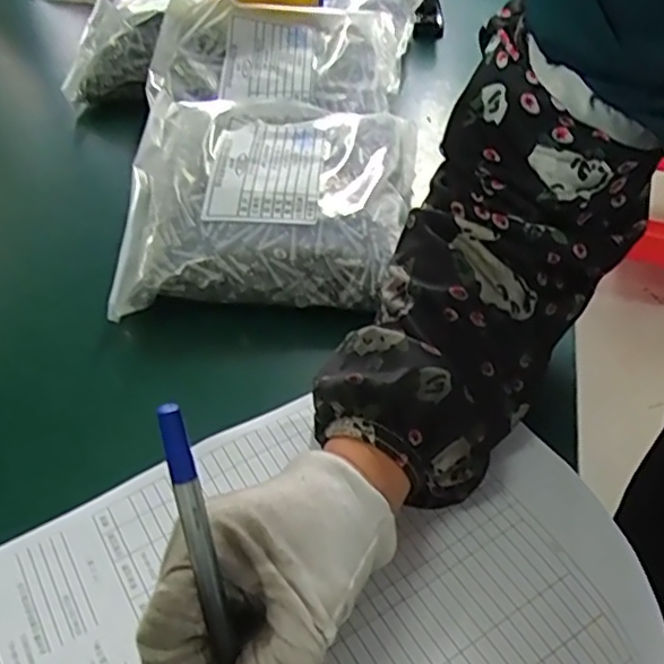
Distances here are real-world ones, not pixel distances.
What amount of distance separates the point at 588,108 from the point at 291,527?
19.9 centimetres

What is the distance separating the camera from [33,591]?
0.925 feet

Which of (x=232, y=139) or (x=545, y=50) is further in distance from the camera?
(x=232, y=139)

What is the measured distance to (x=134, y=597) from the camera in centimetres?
27.9

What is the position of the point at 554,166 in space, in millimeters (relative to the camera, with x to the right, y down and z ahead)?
(97, -72, 289)

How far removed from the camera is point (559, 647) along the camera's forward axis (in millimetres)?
261

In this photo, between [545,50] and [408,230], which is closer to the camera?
[545,50]

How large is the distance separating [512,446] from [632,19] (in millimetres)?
193

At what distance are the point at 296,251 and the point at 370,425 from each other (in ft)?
0.486

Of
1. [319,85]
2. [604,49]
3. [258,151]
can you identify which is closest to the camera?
[604,49]

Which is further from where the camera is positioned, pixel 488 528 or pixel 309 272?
pixel 309 272

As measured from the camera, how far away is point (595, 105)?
0.264 metres

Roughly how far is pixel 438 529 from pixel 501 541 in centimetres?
2.9

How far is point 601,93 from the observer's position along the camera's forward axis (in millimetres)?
263

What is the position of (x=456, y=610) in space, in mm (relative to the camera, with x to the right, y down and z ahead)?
(53, 118, 273)

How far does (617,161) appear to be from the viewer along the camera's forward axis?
28.5 cm

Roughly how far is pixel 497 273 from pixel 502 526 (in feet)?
0.382

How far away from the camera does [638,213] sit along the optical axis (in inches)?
13.05

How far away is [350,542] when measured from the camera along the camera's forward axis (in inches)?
9.34

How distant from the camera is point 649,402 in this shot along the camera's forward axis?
4.273 ft

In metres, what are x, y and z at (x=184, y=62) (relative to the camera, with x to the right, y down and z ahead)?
(-0.114, -0.208, 0.519)

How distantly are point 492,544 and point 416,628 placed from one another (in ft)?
0.173

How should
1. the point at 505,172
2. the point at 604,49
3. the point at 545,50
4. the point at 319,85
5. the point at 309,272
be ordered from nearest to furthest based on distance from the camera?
the point at 604,49 → the point at 545,50 → the point at 505,172 → the point at 309,272 → the point at 319,85
